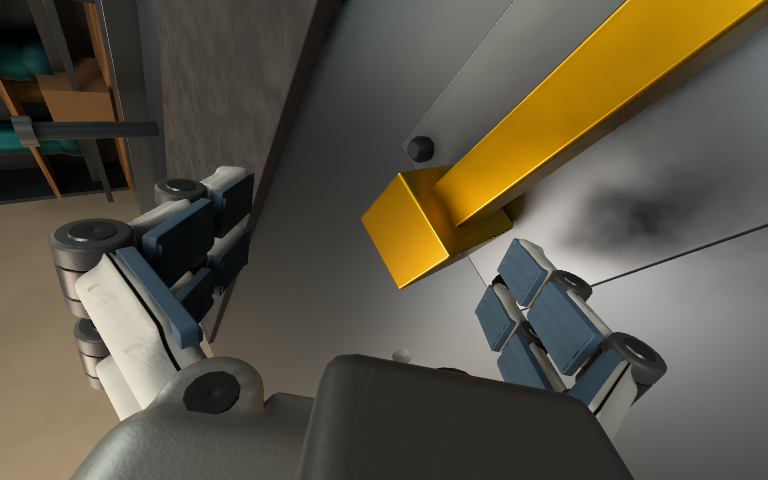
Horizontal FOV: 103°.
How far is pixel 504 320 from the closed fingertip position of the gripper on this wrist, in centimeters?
6.6

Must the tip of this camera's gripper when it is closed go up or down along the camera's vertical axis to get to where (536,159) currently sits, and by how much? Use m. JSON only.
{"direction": "up", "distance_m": 0.038}

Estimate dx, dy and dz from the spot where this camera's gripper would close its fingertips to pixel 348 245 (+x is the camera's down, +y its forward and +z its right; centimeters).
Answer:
(0.3, 28.2, -4.7)

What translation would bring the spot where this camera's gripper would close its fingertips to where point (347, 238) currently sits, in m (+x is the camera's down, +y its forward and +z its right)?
(-0.007, 0.279, -0.048)

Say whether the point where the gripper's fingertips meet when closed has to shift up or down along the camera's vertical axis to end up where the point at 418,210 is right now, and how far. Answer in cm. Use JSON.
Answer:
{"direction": "up", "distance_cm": 2.0}

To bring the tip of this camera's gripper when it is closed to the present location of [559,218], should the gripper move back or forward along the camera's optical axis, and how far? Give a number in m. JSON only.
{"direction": "forward", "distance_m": 0.033}

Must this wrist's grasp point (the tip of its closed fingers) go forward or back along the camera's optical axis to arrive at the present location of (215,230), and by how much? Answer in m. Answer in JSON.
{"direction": "back", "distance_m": 0.036}

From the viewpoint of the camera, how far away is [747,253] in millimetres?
158

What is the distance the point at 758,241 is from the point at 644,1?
0.143 meters

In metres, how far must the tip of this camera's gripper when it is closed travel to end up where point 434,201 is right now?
0.044

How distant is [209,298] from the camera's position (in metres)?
0.118

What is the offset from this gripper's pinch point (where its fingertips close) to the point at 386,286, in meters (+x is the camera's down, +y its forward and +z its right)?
(0.054, 0.241, 0.006)

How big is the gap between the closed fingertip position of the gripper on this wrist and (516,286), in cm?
6.4

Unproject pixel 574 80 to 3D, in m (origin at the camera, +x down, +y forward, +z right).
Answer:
(-0.058, 0.112, 0.069)

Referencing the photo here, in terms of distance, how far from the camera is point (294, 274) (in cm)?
59.9

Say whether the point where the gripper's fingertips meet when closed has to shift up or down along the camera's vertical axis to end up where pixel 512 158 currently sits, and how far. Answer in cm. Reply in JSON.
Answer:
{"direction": "up", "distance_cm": 4.1}

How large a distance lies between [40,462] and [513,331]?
13.978 feet

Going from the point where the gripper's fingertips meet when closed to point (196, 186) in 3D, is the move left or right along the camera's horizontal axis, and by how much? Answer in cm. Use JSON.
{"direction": "left", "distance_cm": 6.0}

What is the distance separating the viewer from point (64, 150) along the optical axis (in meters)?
2.421

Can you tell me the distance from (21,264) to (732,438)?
4832mm
